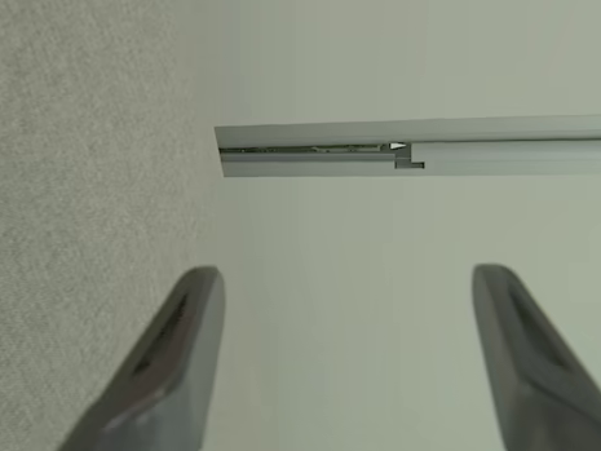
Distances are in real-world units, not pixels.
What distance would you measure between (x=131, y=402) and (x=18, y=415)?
0.419 feet

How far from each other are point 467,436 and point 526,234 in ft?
1.18

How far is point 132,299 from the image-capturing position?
0.844 ft

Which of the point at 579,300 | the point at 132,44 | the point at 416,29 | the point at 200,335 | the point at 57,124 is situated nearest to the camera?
the point at 200,335

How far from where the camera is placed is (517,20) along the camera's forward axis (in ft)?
2.12

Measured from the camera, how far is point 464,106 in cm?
70.0

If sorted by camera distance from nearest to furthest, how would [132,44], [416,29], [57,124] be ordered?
[57,124] → [132,44] → [416,29]

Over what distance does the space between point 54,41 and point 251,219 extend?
1.931 feet

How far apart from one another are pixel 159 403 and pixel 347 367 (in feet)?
2.78

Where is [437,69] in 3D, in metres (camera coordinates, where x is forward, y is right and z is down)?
(0.683, 0.150, -0.171)

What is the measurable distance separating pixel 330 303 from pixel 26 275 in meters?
0.67

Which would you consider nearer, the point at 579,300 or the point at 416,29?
the point at 416,29

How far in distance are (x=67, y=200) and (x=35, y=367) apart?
0.05m

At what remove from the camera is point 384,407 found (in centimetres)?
92.9

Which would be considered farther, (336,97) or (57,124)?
(336,97)

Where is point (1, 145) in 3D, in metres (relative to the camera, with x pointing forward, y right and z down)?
(0.184, -0.083, -0.022)

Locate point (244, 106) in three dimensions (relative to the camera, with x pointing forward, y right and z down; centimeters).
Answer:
(73.9, -6.2, -13.7)

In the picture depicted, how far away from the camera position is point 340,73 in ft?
2.30

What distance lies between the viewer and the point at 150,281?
276 mm

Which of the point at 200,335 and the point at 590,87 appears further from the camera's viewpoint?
the point at 590,87

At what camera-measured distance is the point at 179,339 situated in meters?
0.09

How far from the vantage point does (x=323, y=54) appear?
694 millimetres

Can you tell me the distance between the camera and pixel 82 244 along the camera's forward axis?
222mm
